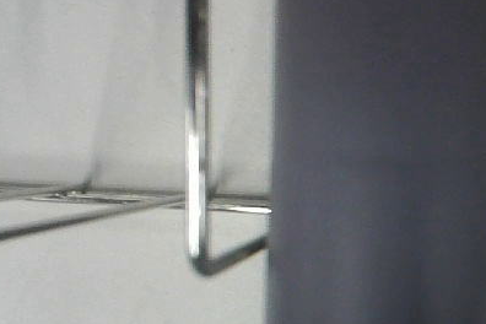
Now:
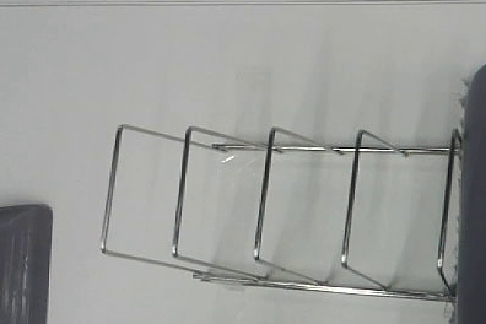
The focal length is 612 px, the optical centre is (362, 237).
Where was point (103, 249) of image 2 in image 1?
out of view
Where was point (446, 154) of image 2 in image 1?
out of view
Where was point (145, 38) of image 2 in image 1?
out of view
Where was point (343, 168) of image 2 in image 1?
out of view
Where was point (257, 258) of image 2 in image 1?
out of view
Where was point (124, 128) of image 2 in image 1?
out of view
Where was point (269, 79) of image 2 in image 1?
out of view
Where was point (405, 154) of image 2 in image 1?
out of view
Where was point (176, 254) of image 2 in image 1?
out of view
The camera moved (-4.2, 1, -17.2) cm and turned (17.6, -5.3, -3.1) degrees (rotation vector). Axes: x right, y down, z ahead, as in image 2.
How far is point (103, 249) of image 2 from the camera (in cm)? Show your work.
Match in image 1: out of view, so can't triangulate
Estimated depth: about 38.1 cm
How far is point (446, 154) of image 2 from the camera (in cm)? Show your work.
Match in image 1: out of view, so can't triangulate
Estimated depth: about 34.1 cm
